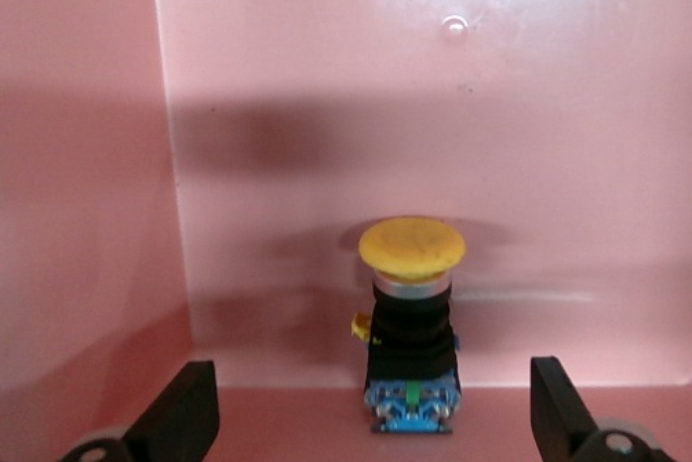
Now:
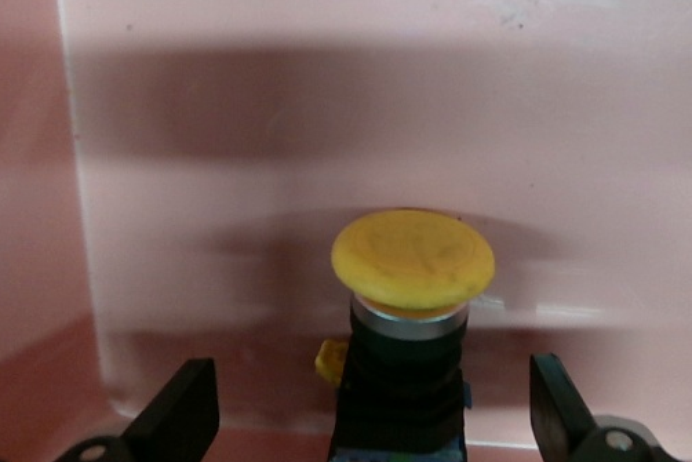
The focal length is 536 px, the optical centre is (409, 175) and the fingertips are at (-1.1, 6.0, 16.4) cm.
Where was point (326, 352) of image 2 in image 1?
[358, 318]
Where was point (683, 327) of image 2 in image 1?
[604, 286]
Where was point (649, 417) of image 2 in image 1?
[589, 353]
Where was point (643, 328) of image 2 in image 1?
[577, 291]
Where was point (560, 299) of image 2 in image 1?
[516, 272]
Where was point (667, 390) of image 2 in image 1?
[599, 333]
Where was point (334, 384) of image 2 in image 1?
[365, 340]
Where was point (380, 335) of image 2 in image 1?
[393, 297]
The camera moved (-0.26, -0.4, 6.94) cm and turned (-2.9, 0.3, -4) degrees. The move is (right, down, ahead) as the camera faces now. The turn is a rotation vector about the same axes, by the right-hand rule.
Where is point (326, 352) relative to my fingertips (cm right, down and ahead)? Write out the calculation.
Same point in image 1: (358, 318)
Lens distortion: small
With the camera's turn undone = (358, 318) rotated by (2.9, -0.3, 4) degrees = (347, 285)
Shift in y = 285 − 352 = -67 px
Pixels from centre = 285 − 175 = 110 px
Depth = (focal length × move down − pixels from centre × move ahead) ÷ shift = (536 × (-0.4) − 110 × 6.94) ÷ (-67) = (-214.4 − 763.4) ÷ (-67) = -977.8 ÷ (-67) = 14.6 cm
Right of the camera = (x − centre x) × depth ÷ focal length = (326 − 409) × 14.6 ÷ 536 = -2.3 cm
Down from the camera = (y − centre y) × depth ÷ focal length = (352 − 175) × 14.6 ÷ 536 = 4.8 cm
From the fingertips = (right, down, depth) − fingertips = (-2.3, 4.8, 14.6) − (-1.1, 6.0, 16.4) = (-1.2, -1.2, -1.8) cm
Between the fingers? maybe
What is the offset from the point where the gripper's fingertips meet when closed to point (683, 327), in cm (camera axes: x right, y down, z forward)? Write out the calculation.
Same point in image 1: (604, 286)
Lens distortion: small
With the camera's turn undone = (604, 286) rotated by (2.9, -0.3, 4) degrees = (592, 271)
Shift in x = 592 − 683 = -91 px
Pixels from centre = 592 − 409 = 183 px
Depth = (focal length × move right − pixels from centre × move ahead) ÷ shift = (536 × (-0.26) − 183 × 6.94) ÷ (-91) = (-139.36 − 1270.02) ÷ (-91) = -1409.38 ÷ (-91) = 15.5 cm
Right of the camera = (x − centre x) × depth ÷ focal length = (683 − 409) × 15.5 ÷ 536 = 7.9 cm
Down from the camera = (y − centre y) × depth ÷ focal length = (327 − 175) × 15.5 ÷ 536 = 4.4 cm
From the fingertips = (right, down, depth) − fingertips = (7.9, 4.4, 15.5) − (-1.1, 6.0, 16.4) = (9.0, -1.6, -0.9) cm
Between the fingers? no
